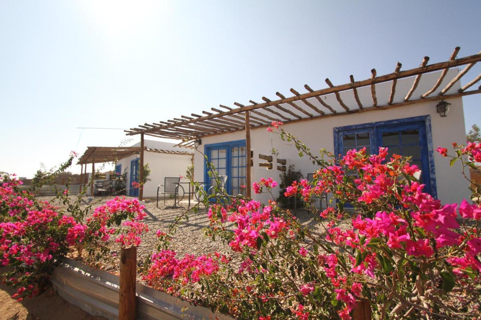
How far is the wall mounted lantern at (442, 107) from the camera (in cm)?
393.9
